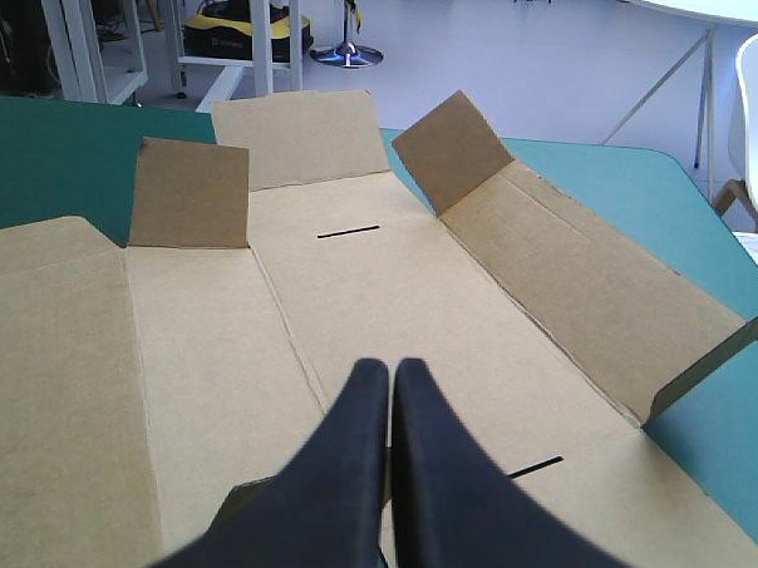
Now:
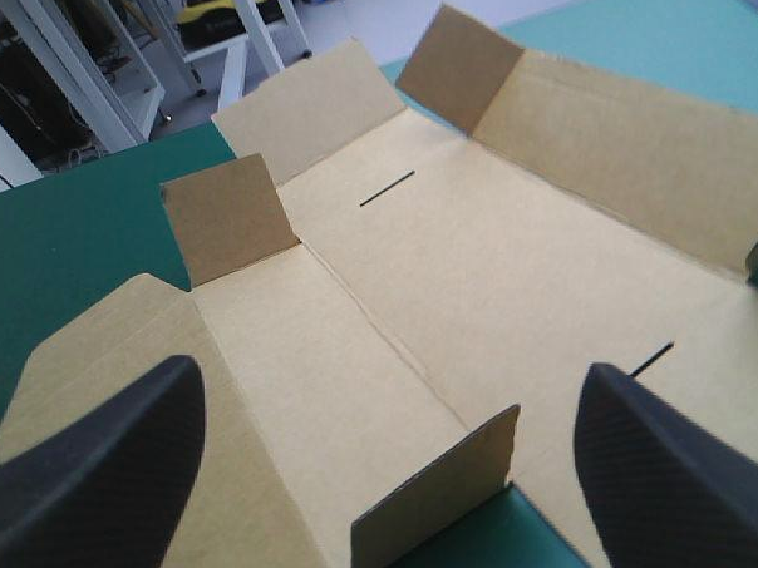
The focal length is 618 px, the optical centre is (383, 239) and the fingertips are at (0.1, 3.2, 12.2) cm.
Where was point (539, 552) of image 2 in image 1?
out of view
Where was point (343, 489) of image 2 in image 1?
[207, 481]
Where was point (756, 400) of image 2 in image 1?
[618, 533]
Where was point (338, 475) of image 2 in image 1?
[207, 467]
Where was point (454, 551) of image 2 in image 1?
out of view
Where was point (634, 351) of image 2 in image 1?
[525, 453]
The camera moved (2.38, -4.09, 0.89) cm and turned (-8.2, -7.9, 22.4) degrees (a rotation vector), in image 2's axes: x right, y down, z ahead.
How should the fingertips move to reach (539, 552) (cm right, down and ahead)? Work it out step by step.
In image 1: out of view, so can't triangulate
Estimated depth ≈ 29.1 cm
Right of the camera ≈ 7.2 cm
Down from the camera ≈ 14.6 cm
From the fingertips = (right, down, depth) - fingertips = (7.2, 14.6, 29.1) - (0.1, 3.2, 12.2) = (7.1, 11.4, 16.9) cm
If I closed now, would that point be between the fingertips? no
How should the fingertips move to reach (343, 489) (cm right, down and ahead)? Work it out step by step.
In image 1: (207, 481)
Lens distortion: small
Without the rotation = (207, 481) rotated by (8.2, 7.9, -22.4) degrees = (381, 411)
Shift in y = 411 - 489 = -78 px
Pixels from centre = 411 - 239 = 172 px
Depth = (focal length * move down - pixels from centre * move ahead) / shift = (618 * (-4.09) - 172 * 0.89) / (-78) = (-2527.62 - 153.08) / (-78) = -2680.7 / (-78) = 34.4 cm
Right of the camera = (x - centre x) * depth / focal length = (343 - 383) * 34.4 / 618 = -2.2 cm
Down from the camera = (y - centre y) * depth / focal length = (489 - 239) * 34.4 / 618 = 13.9 cm
From the fingertips = (right, down, depth) - fingertips = (-2.2, 13.9, 34.4) - (0.1, 3.2, 12.2) = (-2.3, 10.7, 22.2) cm
If I closed now, would that point be between the fingertips? no
